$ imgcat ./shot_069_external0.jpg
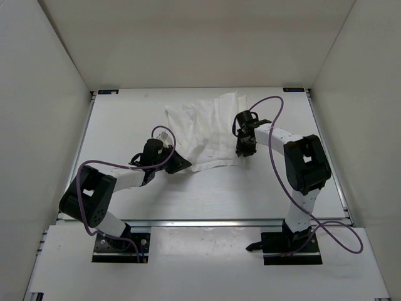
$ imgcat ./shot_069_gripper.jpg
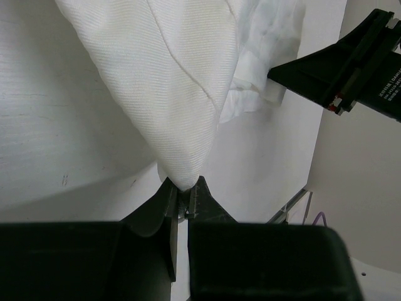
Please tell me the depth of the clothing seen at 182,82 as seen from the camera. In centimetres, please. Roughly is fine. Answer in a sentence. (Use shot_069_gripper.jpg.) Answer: I'd say 14 centimetres.
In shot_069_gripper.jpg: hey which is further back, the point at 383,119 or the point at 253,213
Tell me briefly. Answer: The point at 383,119, I'd say.
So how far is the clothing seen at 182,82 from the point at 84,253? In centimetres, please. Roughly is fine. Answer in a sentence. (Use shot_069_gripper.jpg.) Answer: It's about 12 centimetres.
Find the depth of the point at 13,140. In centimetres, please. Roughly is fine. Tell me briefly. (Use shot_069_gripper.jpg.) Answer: Estimated at 11 centimetres.
